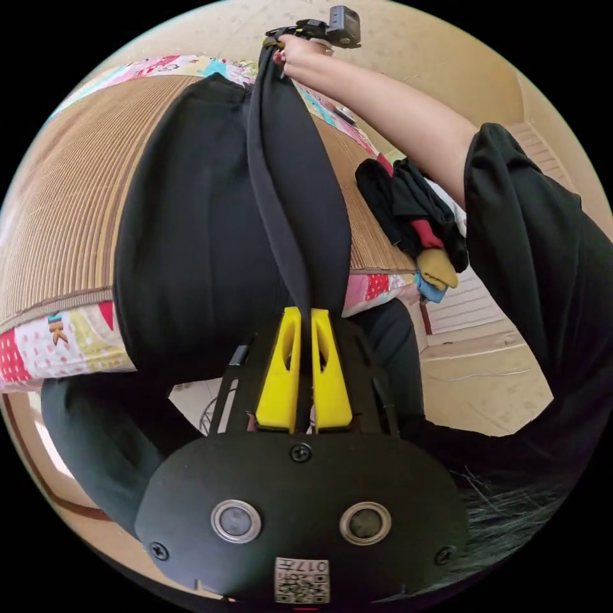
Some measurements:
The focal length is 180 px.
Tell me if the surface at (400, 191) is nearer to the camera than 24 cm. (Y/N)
N.
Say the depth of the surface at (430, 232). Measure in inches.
19.1 in.
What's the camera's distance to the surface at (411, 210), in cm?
45.9 cm.
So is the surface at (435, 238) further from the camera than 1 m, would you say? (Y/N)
N.
